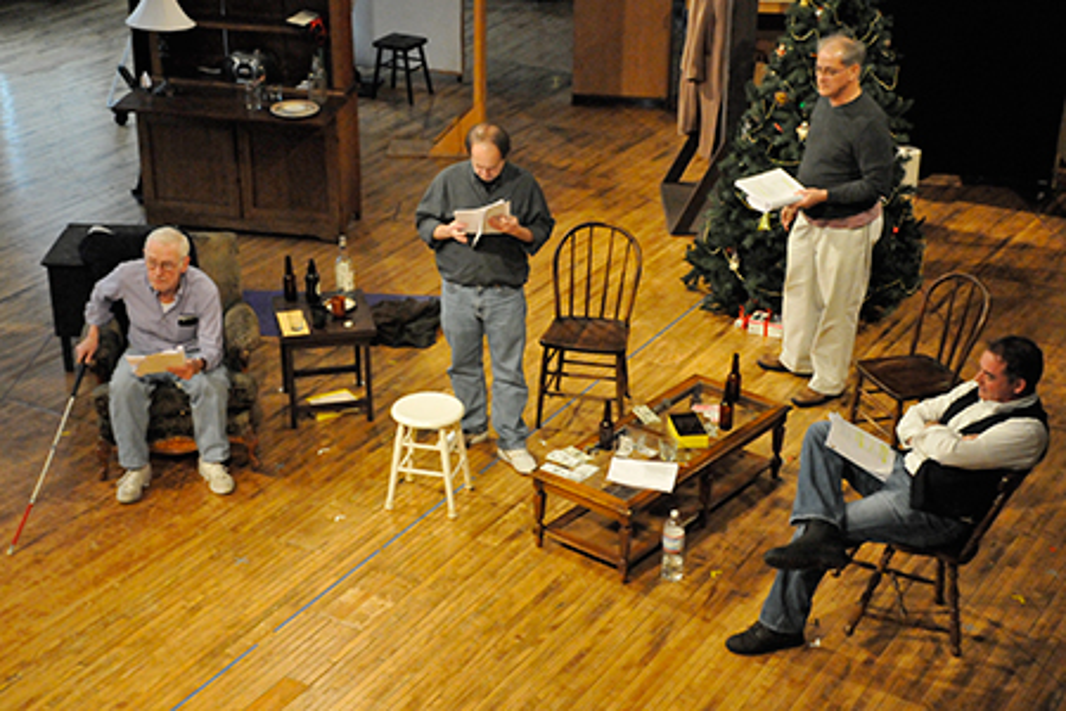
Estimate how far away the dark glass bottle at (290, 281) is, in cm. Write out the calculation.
Edge pixels: (287, 254), (290, 302)
Physical size ~ 25.0 cm
Size in pixels = sqrt((290 - 287)**2 + (302 - 254)**2) = 48 px
Focal length ~ 1280 px
Distance = focal length * physical size / size in pixels = 1280 * 25.0 / 48 = 666.7 cm
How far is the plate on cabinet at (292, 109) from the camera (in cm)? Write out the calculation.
Edge pixels: (269, 109), (320, 109)
Physical size ~ 33.6 cm
Size in pixels = 320 - 269 = 51 px
Distance = focal length * physical size / size in pixels = 1280 * 33.6 / 51 = 843.3 cm
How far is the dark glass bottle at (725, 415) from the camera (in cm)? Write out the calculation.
Edge pixels: (727, 396), (725, 431)
Physical size ~ 15.7 cm
Size in pixels = sqrt((727 - 725)**2 + (431 - 396)**2) = 35 px
Distance = focal length * physical size / size in pixels = 1280 * 15.7 / 35 = 574.2 cm
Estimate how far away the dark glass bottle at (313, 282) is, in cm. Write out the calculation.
Edge pixels: (312, 258), (313, 305)
Physical size ~ 24.6 cm
Size in pixels = sqrt((313 - 312)**2 + (305 - 258)**2) = 47 px
Distance = focal length * physical size / size in pixels = 1280 * 24.6 / 47 = 670.0 cm
